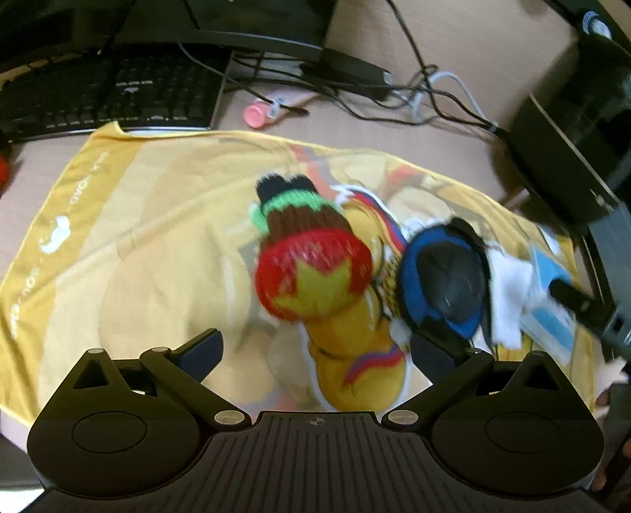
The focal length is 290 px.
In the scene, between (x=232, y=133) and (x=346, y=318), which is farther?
(x=232, y=133)

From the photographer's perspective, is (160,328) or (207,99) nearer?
(160,328)

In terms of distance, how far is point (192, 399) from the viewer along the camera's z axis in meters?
0.07

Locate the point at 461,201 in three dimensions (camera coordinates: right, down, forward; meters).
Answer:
(0.173, -0.069, 0.322)

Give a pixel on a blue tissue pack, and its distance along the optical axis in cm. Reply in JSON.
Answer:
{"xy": [552, 315], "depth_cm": 22.4}

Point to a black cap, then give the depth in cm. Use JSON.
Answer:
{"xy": [445, 284], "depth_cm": 23.1}

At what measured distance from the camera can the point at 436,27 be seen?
0.30 meters

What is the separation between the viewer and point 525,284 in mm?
256

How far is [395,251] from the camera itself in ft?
0.85

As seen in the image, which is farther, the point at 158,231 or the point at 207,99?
the point at 207,99

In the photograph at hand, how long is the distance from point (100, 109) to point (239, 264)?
260 mm

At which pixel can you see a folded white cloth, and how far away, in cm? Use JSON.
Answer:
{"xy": [508, 299], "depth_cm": 24.6}

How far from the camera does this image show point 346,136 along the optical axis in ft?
1.08

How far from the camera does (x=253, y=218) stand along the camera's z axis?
22.2cm

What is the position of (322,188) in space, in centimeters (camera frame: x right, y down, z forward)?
(0.4, -6.6, 27.5)

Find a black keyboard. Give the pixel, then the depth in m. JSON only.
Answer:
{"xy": [110, 94], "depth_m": 0.241}

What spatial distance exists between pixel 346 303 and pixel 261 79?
32.0cm

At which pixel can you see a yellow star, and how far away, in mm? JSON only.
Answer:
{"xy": [311, 272], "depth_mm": 166}

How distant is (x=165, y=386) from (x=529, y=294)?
32.1 centimetres

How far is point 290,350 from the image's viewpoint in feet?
0.65

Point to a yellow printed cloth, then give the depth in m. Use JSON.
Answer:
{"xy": [118, 245], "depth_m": 0.199}

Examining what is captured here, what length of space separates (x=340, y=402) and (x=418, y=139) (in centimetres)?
34.2

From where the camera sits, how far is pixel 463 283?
0.23 metres
